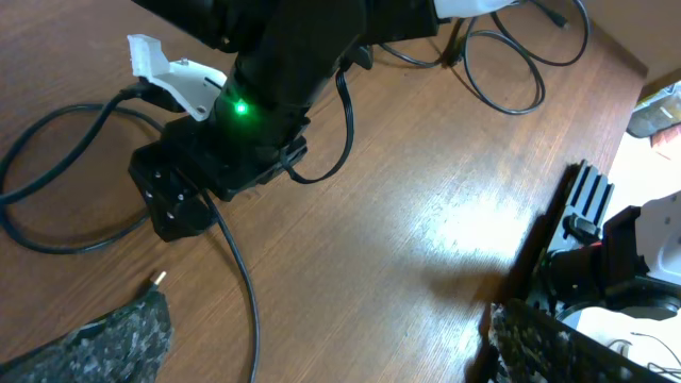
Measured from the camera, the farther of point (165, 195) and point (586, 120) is point (586, 120).
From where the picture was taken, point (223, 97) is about 22cm away.
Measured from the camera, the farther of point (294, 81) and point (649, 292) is point (649, 292).
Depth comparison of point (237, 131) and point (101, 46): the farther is point (101, 46).
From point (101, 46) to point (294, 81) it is 31cm.
